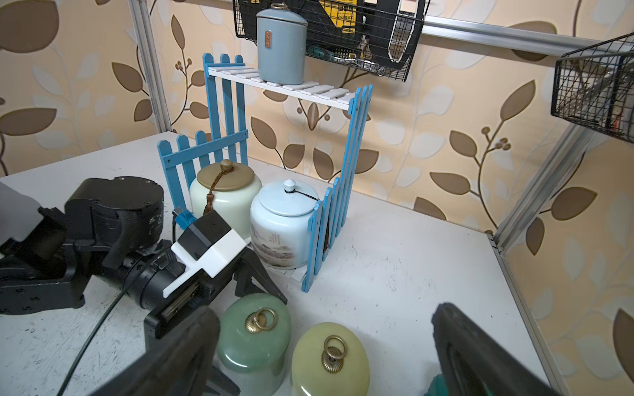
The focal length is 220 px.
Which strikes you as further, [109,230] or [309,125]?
[309,125]

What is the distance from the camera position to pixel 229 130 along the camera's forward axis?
1.649 feet

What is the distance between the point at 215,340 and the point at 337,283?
329 mm

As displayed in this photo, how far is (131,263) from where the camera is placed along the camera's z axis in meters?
0.235

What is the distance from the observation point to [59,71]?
0.581m

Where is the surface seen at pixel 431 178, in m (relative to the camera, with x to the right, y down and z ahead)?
(0.304, -0.039, 0.619)

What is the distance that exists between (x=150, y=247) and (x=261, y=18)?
0.324 meters

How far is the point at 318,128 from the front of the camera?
2.160 ft

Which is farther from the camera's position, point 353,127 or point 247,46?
point 247,46

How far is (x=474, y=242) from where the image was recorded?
0.560 m

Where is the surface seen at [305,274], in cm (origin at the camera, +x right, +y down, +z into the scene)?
(-2.9, 13.3, 39.3)

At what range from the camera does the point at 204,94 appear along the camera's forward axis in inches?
29.42

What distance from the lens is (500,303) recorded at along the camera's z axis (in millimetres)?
420

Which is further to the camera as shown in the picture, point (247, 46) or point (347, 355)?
point (247, 46)

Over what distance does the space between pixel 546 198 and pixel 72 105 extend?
1.251 m

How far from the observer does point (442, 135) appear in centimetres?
56.6

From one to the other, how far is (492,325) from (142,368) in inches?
19.59

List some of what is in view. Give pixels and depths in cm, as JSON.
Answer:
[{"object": "yellow-green canister", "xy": [329, 357], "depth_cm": 21.8}]
